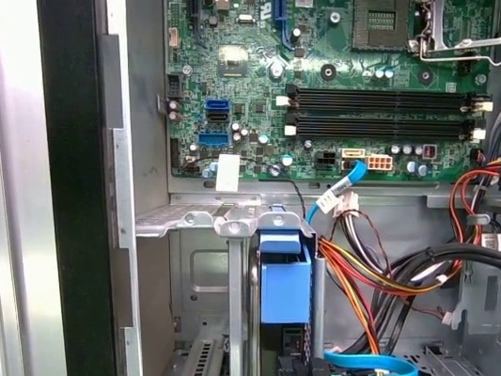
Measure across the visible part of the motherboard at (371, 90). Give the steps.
Actual span: about 24.2 cm
Edge pixels: (166, 90), (485, 90)
Span in pixels = 485 - 166 = 319 px
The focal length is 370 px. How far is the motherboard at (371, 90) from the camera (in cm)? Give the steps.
Distance = focal length * actual span / span in pixels = 370 * 24.2 / 319 = 28.1 cm
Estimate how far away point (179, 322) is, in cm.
31.4
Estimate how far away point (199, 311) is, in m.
0.316
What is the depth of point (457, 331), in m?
0.329
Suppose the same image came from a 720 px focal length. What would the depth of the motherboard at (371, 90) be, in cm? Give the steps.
Distance = focal length * actual span / span in pixels = 720 * 24.2 / 319 = 54.6 cm
